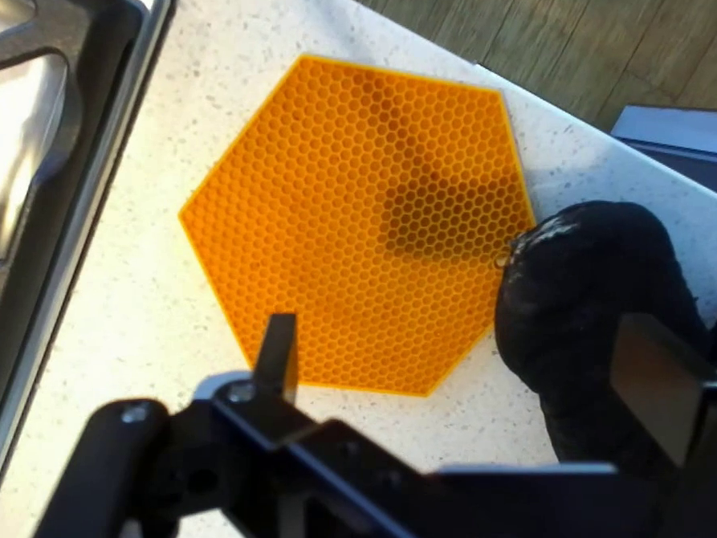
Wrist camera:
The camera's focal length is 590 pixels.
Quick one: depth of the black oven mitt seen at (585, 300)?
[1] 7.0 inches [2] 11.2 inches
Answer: 2
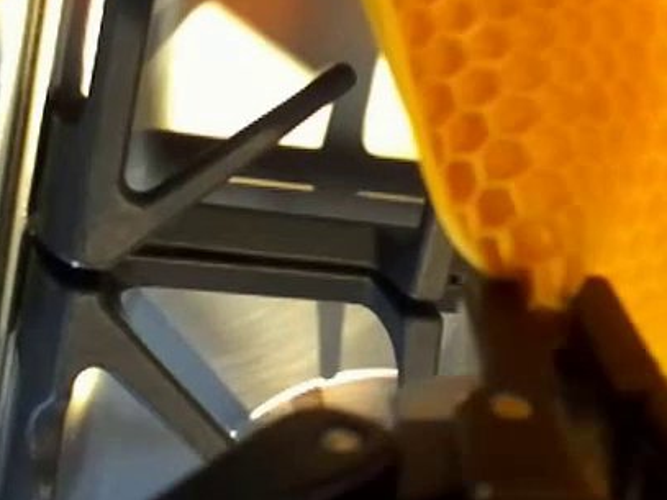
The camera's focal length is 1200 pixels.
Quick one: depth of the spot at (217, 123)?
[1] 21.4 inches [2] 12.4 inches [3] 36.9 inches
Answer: 2
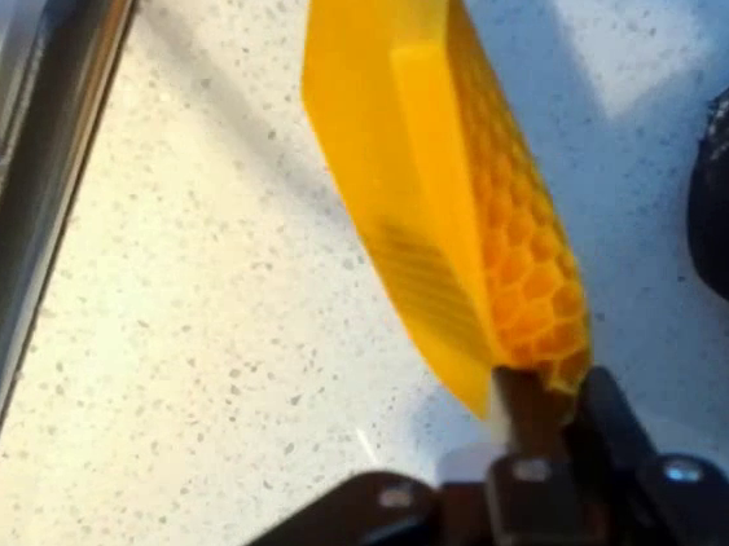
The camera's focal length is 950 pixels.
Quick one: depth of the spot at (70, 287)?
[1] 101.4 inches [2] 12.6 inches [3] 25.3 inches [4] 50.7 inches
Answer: 2
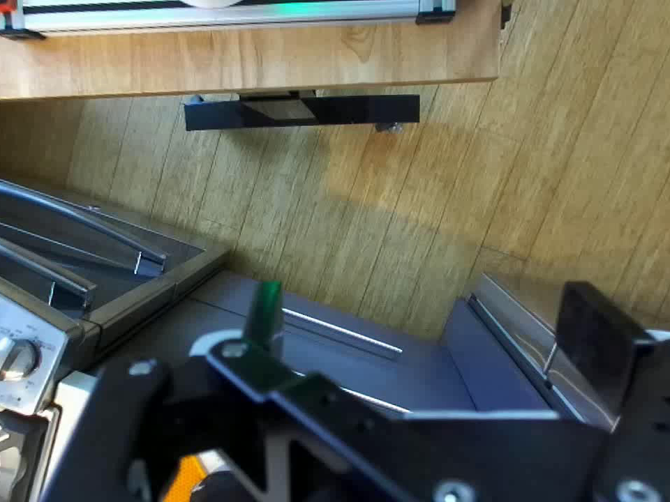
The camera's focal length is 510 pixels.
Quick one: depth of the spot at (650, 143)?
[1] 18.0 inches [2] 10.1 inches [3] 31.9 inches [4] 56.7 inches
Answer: 4
